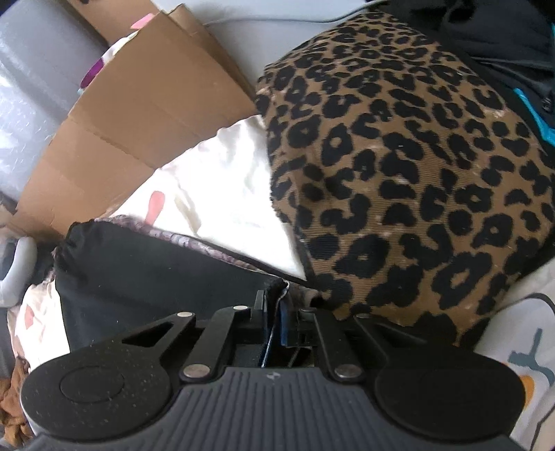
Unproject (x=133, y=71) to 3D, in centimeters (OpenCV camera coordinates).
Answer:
(-17.9, -20.4, 23.8)

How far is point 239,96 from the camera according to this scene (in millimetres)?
315

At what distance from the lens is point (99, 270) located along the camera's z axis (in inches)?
13.35

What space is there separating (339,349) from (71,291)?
501 mm

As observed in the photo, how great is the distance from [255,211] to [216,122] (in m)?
0.190

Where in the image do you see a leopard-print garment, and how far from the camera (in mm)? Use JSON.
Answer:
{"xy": [399, 173], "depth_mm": 126}

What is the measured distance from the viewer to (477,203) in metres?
0.111

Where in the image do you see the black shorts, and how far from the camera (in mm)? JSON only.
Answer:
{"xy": [156, 271], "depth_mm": 271}

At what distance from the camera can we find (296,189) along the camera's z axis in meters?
0.137

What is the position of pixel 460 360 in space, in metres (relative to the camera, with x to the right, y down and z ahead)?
(0.049, 0.033, 0.048)

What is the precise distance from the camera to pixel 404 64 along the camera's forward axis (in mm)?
157

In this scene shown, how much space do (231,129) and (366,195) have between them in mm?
249

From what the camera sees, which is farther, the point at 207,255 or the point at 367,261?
the point at 207,255

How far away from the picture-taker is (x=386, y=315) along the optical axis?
0.120 metres

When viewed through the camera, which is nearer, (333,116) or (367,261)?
(367,261)

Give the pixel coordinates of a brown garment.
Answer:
[10,399]

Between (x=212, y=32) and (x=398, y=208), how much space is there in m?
0.300

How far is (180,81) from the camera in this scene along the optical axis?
0.271 m

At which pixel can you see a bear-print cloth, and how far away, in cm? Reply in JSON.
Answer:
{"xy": [180, 239], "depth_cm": 27.3}

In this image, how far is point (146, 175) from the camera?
0.425 meters

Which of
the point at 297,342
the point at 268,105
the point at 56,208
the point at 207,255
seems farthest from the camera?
the point at 56,208
